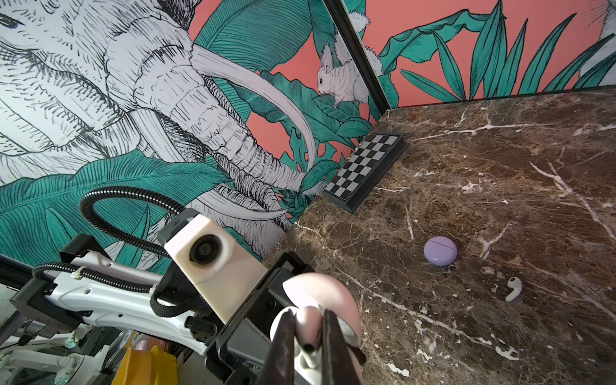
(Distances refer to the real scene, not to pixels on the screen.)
distance between the spot at column 393, row 111 and the spot at column 67, row 64 = 85.7 centimetres.
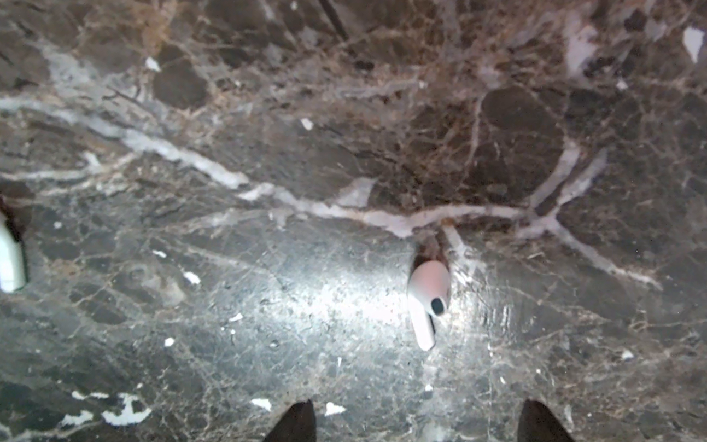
distance between the spot at column 339, row 298 and the spot at column 684, row 114 = 12.0 centimetres.
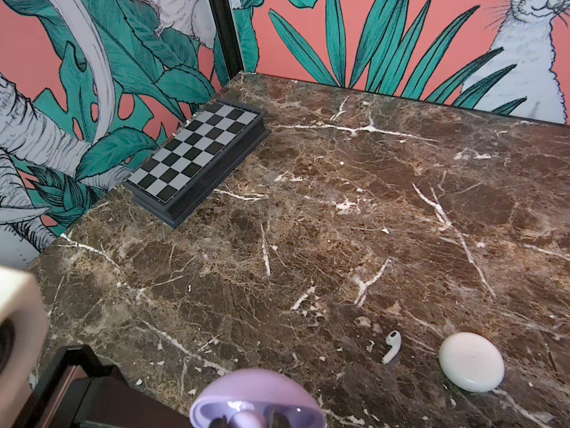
distance between the spot at column 402, row 240 and the spot at column 517, row 402 = 18.3 centimetres.
